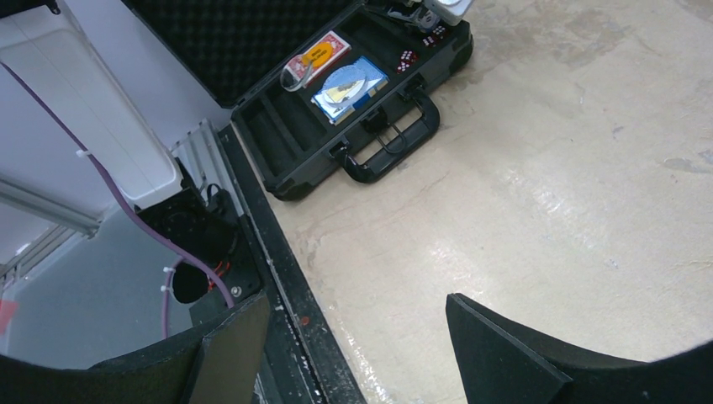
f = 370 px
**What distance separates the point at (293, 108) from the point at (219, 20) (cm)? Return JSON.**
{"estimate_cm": 17.9}

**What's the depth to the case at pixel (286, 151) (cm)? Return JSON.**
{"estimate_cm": 51.1}

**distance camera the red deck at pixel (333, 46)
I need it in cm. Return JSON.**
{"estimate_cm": 53.9}

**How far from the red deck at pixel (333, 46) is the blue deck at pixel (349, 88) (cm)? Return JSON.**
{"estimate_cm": 11.5}

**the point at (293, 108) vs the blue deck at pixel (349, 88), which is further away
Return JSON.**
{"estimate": "point at (293, 108)"}

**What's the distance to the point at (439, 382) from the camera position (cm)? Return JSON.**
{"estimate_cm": 33.8}

